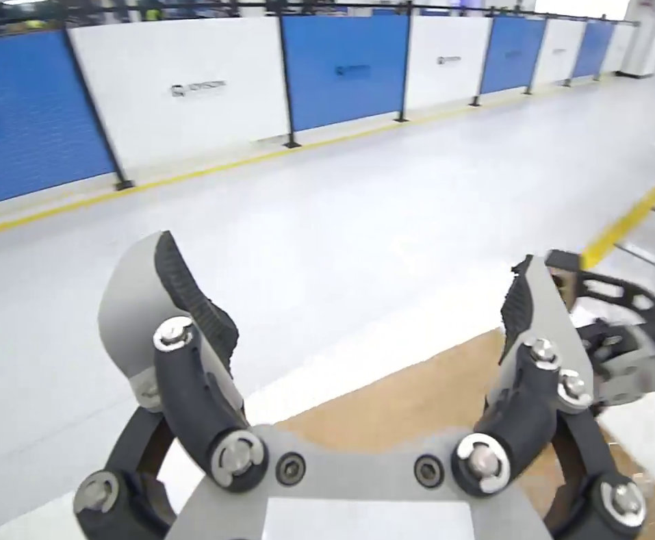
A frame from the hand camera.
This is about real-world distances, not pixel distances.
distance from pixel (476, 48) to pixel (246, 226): 350 cm
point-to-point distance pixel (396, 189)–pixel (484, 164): 91 cm
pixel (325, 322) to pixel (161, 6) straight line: 240 cm
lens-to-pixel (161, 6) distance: 210 cm
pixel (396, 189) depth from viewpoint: 233 cm
